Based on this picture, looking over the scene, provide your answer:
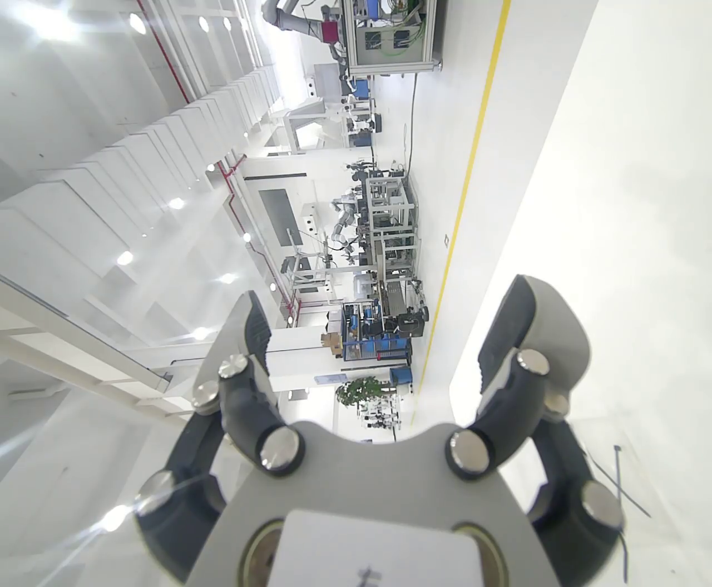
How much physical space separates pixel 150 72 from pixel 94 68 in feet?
4.476

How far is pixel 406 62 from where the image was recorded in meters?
2.426

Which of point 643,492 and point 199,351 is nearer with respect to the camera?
point 643,492

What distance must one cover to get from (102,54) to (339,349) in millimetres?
9404

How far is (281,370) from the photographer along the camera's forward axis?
608.0 centimetres

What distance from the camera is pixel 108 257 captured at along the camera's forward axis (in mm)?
6144

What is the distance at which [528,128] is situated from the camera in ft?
4.582

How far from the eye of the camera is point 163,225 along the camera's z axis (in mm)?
7450

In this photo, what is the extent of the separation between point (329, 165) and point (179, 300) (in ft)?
21.387

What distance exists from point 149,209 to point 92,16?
14.832 ft

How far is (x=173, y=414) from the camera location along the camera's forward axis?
21.125 feet

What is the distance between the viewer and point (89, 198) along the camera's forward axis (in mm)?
5770

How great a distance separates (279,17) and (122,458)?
8471 mm

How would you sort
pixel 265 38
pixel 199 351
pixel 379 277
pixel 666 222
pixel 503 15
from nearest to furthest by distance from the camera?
pixel 666 222, pixel 503 15, pixel 379 277, pixel 199 351, pixel 265 38

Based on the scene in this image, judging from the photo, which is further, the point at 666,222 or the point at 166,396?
the point at 166,396

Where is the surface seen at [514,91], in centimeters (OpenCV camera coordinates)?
(82.6, -111.0, 149.5)

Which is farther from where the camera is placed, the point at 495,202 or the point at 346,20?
the point at 346,20

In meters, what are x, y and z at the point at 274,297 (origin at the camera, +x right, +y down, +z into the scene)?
(-4.150, 0.890, 9.957)

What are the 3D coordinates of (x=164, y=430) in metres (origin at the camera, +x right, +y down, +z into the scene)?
(-5.356, 3.909, 6.223)

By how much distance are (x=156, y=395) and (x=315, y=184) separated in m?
7.513

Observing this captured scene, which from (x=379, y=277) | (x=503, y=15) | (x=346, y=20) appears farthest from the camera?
(x=379, y=277)

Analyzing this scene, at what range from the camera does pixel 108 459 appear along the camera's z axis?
5.157 metres

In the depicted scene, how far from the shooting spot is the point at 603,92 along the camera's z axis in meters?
0.234
